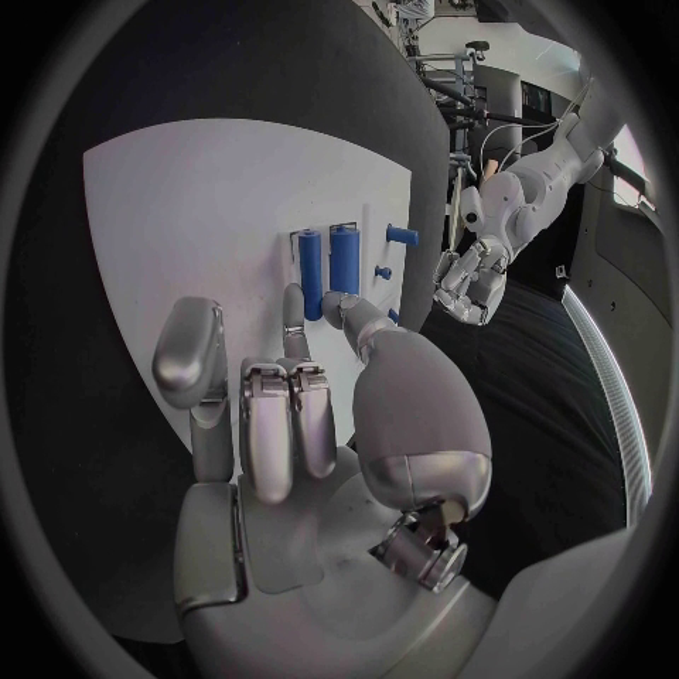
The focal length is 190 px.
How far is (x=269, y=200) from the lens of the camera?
4.43 inches

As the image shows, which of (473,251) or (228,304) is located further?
(473,251)

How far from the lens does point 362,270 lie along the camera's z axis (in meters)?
0.22

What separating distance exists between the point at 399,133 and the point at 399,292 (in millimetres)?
225

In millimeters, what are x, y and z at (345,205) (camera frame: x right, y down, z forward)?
(10, -107, 172)

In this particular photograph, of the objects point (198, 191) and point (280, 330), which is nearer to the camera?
point (198, 191)

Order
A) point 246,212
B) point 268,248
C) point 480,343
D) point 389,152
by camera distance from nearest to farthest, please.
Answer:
point 246,212 < point 268,248 < point 389,152 < point 480,343

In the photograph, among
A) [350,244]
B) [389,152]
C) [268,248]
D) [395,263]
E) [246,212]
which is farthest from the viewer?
[395,263]

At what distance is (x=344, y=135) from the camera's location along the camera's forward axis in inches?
5.61

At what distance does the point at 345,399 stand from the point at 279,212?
23.1 centimetres

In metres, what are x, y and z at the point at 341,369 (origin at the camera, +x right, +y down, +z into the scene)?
(0.008, 0.033, 0.253)

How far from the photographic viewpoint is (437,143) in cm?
36.0

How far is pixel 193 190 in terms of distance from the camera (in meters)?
0.07

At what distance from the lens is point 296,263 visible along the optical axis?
0.14 m

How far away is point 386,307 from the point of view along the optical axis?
1.014ft

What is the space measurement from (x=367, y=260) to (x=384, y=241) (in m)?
0.04

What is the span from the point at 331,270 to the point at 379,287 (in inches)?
5.08

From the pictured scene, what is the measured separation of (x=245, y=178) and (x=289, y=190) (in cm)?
3.6

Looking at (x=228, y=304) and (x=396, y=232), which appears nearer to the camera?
(x=228, y=304)

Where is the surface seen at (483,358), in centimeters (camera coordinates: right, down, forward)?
(89.9, 9.3, 95.1)

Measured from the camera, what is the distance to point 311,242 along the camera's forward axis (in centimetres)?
11.7

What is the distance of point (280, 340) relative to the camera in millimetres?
157

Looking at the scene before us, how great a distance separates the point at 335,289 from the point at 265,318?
6.3cm
